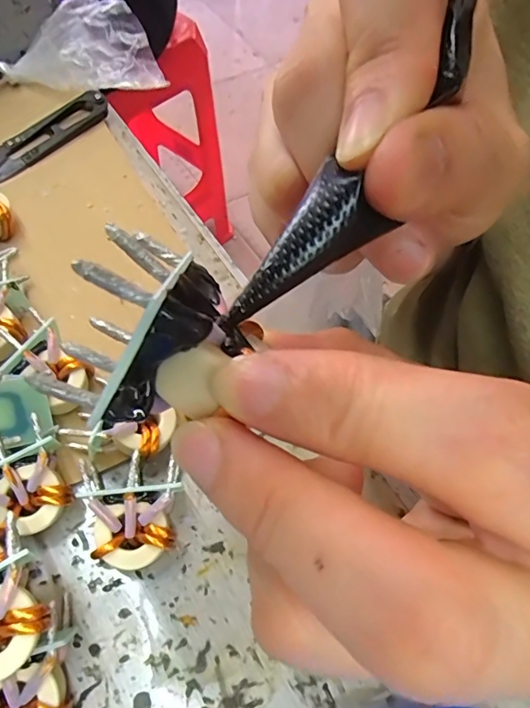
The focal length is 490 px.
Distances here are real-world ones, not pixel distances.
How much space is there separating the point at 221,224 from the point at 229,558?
110.4 centimetres

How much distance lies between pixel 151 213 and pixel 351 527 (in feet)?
0.845

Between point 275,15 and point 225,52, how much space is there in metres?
0.217

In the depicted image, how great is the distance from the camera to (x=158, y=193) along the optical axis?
298 millimetres

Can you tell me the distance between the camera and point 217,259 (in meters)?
0.275

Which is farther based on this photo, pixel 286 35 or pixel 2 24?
pixel 286 35

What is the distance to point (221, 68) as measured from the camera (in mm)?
1784

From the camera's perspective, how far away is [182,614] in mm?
178

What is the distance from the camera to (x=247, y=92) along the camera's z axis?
154.3 centimetres

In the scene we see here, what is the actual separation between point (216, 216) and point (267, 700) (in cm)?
111.6

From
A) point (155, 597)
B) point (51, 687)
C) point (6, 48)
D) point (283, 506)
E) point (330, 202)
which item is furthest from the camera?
point (6, 48)

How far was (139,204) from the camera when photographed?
0.287 metres

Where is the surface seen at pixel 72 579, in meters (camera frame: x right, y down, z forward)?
(-0.075, 0.088, 0.180)

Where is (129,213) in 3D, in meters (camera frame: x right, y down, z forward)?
(-0.079, -0.079, 0.283)

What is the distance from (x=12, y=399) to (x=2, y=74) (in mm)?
251

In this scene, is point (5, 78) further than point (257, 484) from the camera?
Yes

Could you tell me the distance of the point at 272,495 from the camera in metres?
0.070

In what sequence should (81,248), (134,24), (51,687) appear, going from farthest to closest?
(134,24) > (81,248) > (51,687)

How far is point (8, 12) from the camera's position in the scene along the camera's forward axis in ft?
1.078

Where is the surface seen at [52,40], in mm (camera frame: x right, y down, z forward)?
(-137, -200, 321)

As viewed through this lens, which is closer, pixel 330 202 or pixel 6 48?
pixel 330 202

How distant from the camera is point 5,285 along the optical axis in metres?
0.218

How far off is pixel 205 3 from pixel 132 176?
1.814 meters
